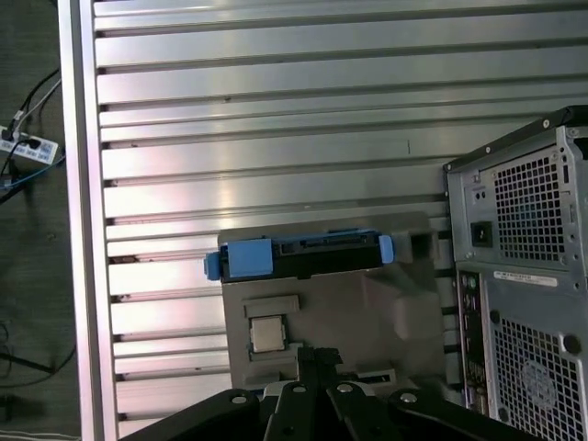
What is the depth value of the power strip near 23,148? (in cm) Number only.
119.2
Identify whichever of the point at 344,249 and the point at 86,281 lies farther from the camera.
point at 86,281
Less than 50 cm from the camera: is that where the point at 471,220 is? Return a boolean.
True
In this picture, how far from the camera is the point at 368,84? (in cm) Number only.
38.9
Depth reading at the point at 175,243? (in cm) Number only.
37.7
